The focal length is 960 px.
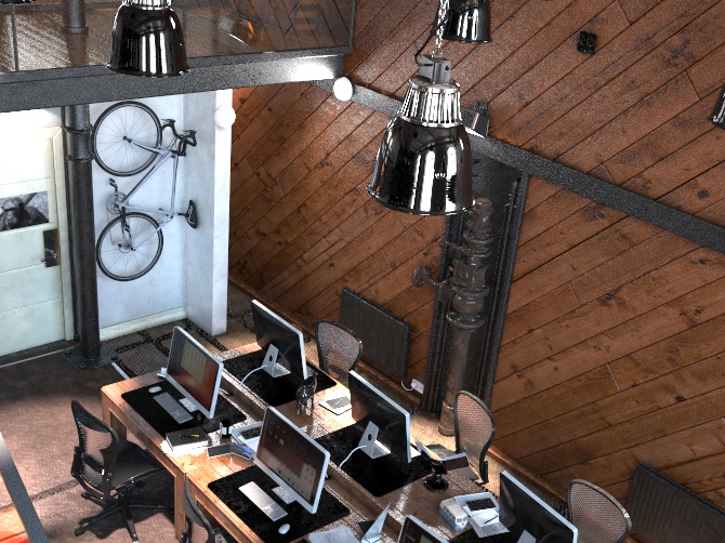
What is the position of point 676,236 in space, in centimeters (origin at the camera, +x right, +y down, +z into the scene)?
(229, -26, 688)

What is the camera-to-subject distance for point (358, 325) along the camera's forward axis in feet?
32.3

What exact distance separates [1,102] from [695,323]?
534cm

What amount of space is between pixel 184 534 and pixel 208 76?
3.88 metres

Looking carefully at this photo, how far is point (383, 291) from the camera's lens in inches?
376

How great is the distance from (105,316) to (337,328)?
2820 mm

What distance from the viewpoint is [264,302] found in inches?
438

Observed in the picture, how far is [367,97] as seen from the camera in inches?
356

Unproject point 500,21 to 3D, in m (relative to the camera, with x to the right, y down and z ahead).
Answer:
(1.10, -1.99, 7.72)

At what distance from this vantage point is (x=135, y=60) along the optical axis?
519 centimetres

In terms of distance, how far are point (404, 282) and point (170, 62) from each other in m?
4.46

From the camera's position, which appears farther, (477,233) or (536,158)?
(477,233)

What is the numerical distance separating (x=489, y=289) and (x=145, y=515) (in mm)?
3452

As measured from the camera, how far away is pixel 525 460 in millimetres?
8551

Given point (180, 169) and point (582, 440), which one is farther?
point (180, 169)

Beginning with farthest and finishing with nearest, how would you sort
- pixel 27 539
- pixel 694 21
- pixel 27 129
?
1. pixel 27 129
2. pixel 694 21
3. pixel 27 539

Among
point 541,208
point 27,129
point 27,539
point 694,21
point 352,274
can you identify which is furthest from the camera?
point 352,274

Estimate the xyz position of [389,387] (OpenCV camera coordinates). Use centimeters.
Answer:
(27, 119, 973)

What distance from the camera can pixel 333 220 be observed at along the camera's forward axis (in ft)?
32.5

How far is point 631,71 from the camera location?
22.6ft

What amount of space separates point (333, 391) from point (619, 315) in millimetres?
2502

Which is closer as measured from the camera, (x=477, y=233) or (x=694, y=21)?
(x=694, y=21)

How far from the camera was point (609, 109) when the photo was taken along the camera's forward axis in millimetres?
7103
